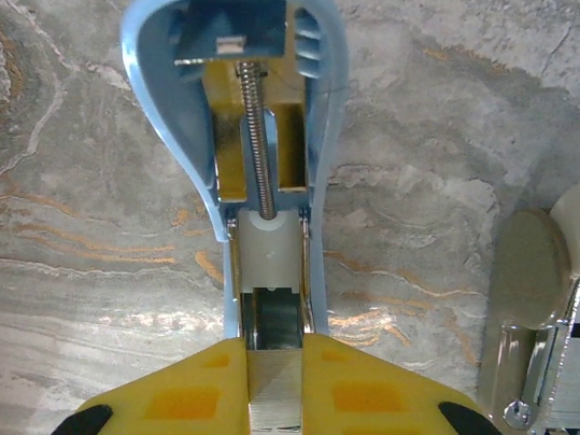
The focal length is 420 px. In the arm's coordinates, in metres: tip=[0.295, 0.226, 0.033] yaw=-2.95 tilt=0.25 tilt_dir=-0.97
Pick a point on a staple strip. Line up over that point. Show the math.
Staple strip: pixel (274, 415)
Where the gripper would land: (275, 358)
Gap right in the image ≈ 0.000 m
Gap up in the image ≈ -0.009 m
Image right, in the arm's axes = (cos(yaw), sin(yaw)) = (cos(-2.95), sin(-2.95)) = (-0.982, -0.190)
Image up, in the arm's axes = (-sin(yaw), cos(yaw)) = (0.190, -0.982)
Move = gap right * image right + gap up * image up = 0.000 * (-0.982, -0.190) + (-0.009) * (0.190, -0.982) = (-0.002, 0.009) m
Goal = tip + move = (0.295, 0.226) + (-0.002, 0.009) = (0.293, 0.235) m
Length of the move = sqrt((-0.002)^2 + 0.009^2) = 0.009 m
Lined up before moving (within 0.02 m)? 0.009 < 0.02, so yes
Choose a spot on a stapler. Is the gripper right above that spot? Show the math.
Stapler: pixel (174, 146)
Where the gripper would land: (275, 358)
Gap right in the image ≈ -0.012 m
Gap up in the image ≈ 0.049 m
Image right, in the arm's axes = (cos(yaw), sin(yaw)) = (cos(-2.95), sin(-2.95)) = (-0.982, -0.190)
Image up, in the arm's axes = (-sin(yaw), cos(yaw)) = (0.190, -0.982)
Move = gap right * image right + gap up * image up = -0.012 * (-0.982, -0.190) + 0.049 * (0.190, -0.982) = (0.021, -0.046) m
Goal = tip + move = (0.295, 0.226) + (0.021, -0.046) = (0.316, 0.180) m
Length of the move = sqrt(0.021^2 + (-0.046)^2) = 0.051 m
Lined up (within 0.02 m)? 0.051 >= 0.02, so no
